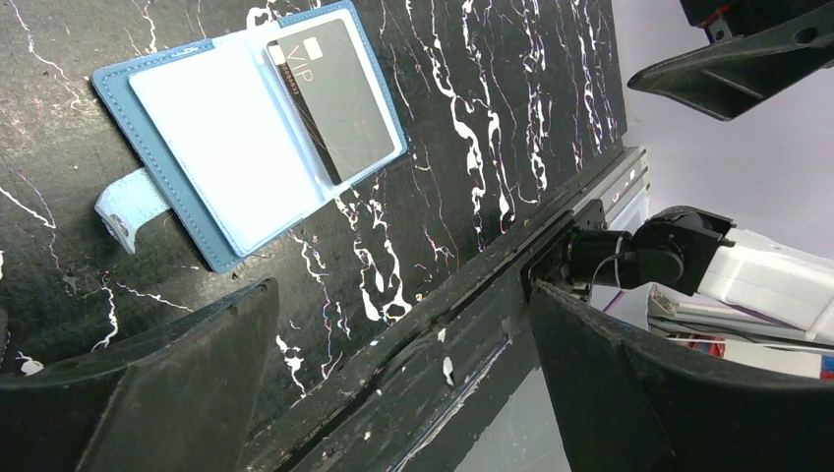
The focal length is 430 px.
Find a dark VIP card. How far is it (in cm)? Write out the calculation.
Location: (323, 74)
Edges: (302, 30), (367, 166)
Apparent span = √((367 − 302)² + (166 − 30)²) = 151 px
Actual span ≈ 8.5 cm
Distance = focal length × actual span / apparent span = 430 × 8.5 / 151 = 24.2 cm
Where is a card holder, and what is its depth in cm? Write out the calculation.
Location: (198, 98)
Edges: (222, 36), (290, 225)
Apparent span = √((290 − 222)² + (225 − 36)²) = 201 px
Actual span ≈ 10.2 cm
Distance = focal length × actual span / apparent span = 430 × 10.2 / 201 = 21.8 cm
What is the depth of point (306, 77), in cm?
23.9
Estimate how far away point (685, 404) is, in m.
0.067
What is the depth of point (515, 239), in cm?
42.4
